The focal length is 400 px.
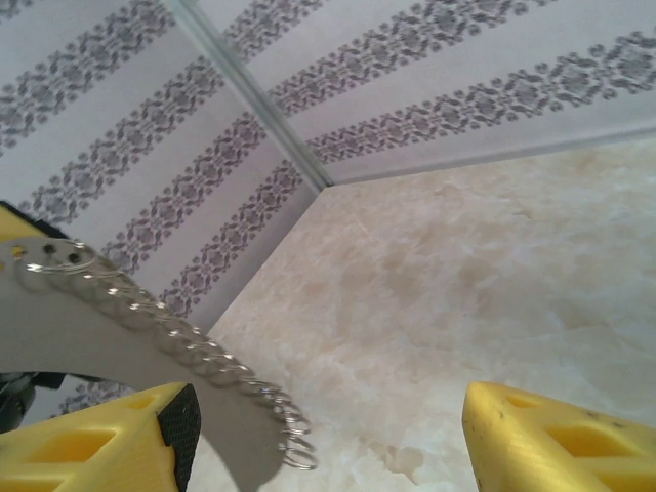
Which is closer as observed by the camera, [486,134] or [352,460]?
[352,460]

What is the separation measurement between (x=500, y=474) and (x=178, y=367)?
0.120 m

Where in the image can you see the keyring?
(113, 339)

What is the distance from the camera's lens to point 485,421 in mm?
82

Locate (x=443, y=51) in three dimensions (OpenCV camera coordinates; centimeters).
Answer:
(15.9, -27.5, 55.4)

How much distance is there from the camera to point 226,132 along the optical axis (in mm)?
837

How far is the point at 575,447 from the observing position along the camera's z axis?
7.2 centimetres

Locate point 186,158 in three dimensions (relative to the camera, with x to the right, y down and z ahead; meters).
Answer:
(-0.280, -0.181, 0.791)

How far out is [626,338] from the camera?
314 mm

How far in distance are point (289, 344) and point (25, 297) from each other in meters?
0.470

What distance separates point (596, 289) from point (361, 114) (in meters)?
0.509

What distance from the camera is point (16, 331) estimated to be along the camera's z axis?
5.20 inches

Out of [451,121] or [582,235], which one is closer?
[582,235]

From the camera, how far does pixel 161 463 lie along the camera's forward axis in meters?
0.076

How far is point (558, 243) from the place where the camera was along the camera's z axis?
41.9cm

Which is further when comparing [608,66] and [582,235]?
[608,66]

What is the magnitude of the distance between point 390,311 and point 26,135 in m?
0.630

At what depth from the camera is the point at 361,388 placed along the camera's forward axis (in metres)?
0.445
